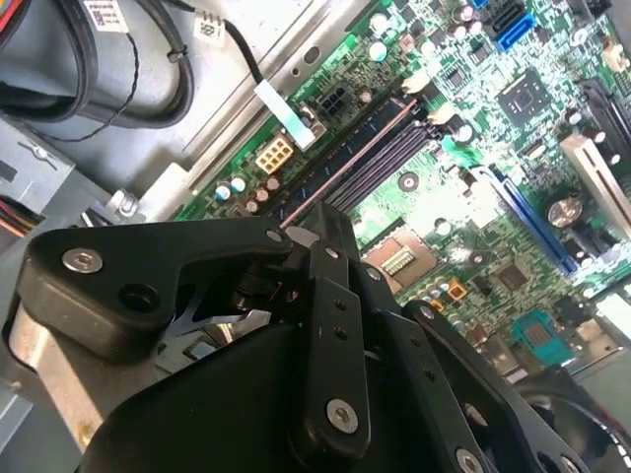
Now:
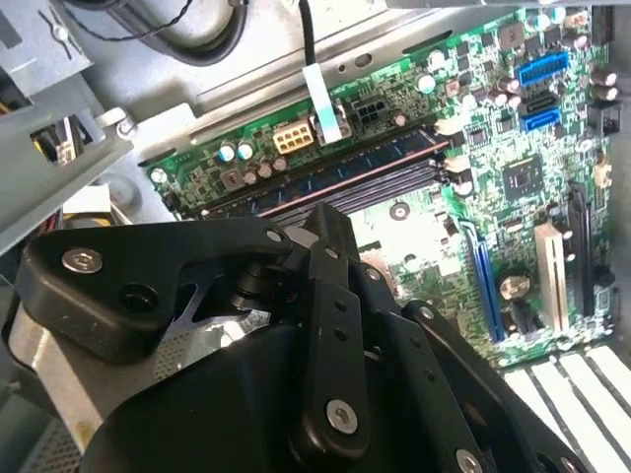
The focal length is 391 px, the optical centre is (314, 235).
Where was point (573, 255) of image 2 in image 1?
[617, 156]
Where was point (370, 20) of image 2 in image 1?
[303, 15]
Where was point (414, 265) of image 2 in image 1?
[446, 228]
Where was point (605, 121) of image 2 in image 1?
[590, 2]
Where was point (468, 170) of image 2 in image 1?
[456, 116]
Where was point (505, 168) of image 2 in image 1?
[499, 97]
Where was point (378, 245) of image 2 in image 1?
[401, 222]
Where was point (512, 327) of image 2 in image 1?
[580, 254]
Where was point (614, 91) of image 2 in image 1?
out of view
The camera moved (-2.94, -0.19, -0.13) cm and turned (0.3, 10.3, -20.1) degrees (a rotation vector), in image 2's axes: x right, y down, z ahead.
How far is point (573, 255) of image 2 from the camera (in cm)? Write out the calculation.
Same point in image 1: (617, 156)
Lens distortion: small
Without the rotation = (617, 156) rotated by (-0.3, -10.3, 20.1) degrees = (525, 252)
Disparity in x = 525 - 573 = -48 px
Pixels from centre = 525 - 314 = 211 px
Depth = (focal length * move right - pixels from centre * move ahead) / disparity = (391 * (-2.94) - 211 * (-0.13)) / (-48) = (-1149.54 - (-27.43)) / (-48) = -1122.11 / (-48) = 23.4 cm
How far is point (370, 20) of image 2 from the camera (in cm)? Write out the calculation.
Same point in image 1: (303, 15)
Lens distortion: small
Without the rotation = (303, 15) rotated by (-0.3, -10.3, 20.1) degrees = (310, 14)
Disparity in x = 310 - 370 = -60 px
Pixels from centre = 310 - 314 = -4 px
Depth = (focal length * move right - pixels from centre * move ahead) / disparity = (391 * (-2.94) - (-4) * (-0.13)) / (-60) = (-1149.54 - 0.52) / (-60) = -1150.06 / (-60) = 19.2 cm
